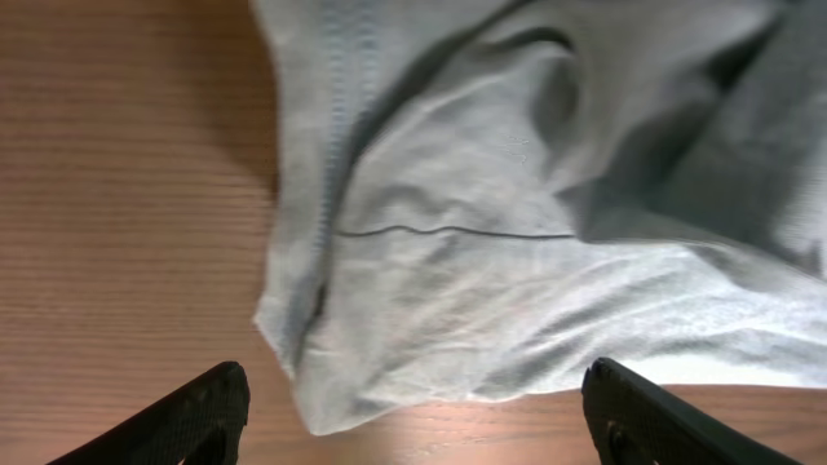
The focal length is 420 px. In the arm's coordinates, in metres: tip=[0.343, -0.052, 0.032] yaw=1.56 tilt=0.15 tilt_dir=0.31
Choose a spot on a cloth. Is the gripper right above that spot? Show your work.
Cloth: pixel (549, 213)
Spot straight below the gripper: (407, 263)
Gap right in the picture ~ 0.041 m
Gap up in the picture ~ 0.018 m
Picture right, in the arm's axes = (cos(yaw), sin(yaw)) = (cos(1.56), sin(1.56)) = (0.011, 1.000)
Picture up, in the arm's axes = (-sin(yaw), cos(yaw)) = (-1.000, 0.011)
Move = gap right * picture right + gap up * picture up = 0.041 * (0.011, 1.000) + 0.018 * (-1.000, 0.011) = (-0.018, 0.041) m
Target = tip + move = (0.343, -0.052) + (-0.018, 0.041) = (0.325, -0.011) m
Distance to move = sqrt((-0.018)**2 + 0.041**2) = 0.045 m
Lined up (within 0.02 m)? 0.045 >= 0.02, so no
